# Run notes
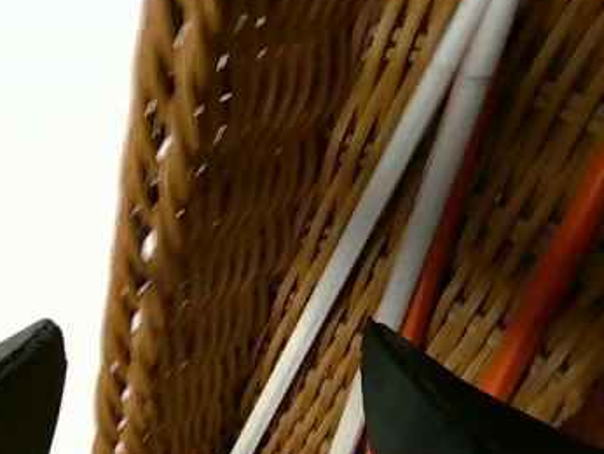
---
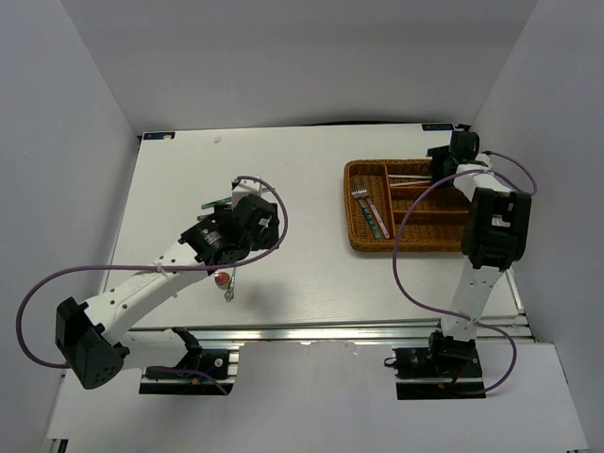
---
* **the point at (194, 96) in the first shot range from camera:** 5.2 inches
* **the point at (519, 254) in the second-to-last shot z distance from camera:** 6.2 inches
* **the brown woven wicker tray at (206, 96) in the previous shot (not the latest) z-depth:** 5.3 inches
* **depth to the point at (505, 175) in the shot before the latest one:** 6.1 inches
